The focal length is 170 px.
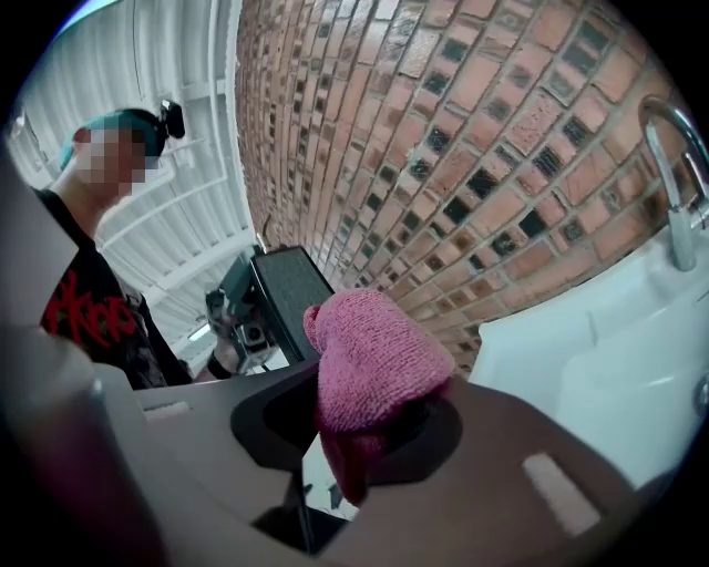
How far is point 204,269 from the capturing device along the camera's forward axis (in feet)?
6.073

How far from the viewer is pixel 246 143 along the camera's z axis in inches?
31.97

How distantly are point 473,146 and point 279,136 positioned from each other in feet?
2.457

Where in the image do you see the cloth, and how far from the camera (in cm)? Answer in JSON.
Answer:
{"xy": [371, 360], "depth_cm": 6.6}

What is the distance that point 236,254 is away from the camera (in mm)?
2382

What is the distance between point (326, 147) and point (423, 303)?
623 millimetres

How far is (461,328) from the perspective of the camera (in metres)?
0.482

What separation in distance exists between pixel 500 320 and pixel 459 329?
152 mm

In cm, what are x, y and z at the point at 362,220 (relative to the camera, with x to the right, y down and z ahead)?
(3.7, -18.4, 54.7)

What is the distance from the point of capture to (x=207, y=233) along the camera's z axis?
170.6 centimetres

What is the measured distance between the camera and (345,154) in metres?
0.437

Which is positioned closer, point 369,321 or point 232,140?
point 369,321

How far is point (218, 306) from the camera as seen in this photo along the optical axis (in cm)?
20.6

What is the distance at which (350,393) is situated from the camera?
0.063 metres

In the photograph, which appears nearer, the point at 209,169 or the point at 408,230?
the point at 408,230

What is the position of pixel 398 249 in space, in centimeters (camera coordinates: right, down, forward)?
(14.5, -8.1, 50.7)

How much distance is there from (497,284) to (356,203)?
0.470 metres

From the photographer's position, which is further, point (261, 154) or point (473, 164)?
point (261, 154)
